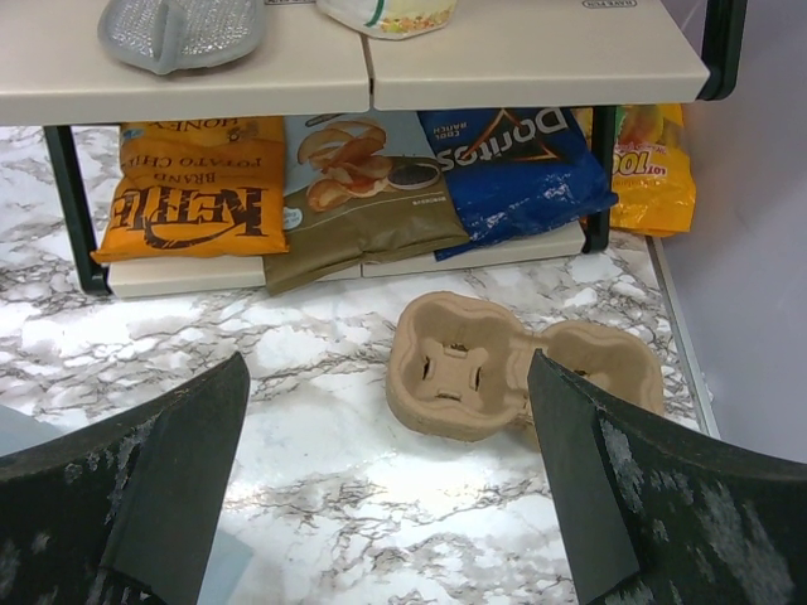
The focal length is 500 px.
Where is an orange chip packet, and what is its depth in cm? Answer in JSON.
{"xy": [199, 188], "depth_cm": 45.2}
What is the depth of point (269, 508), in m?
0.396
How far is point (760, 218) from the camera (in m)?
0.462
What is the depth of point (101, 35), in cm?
27.9
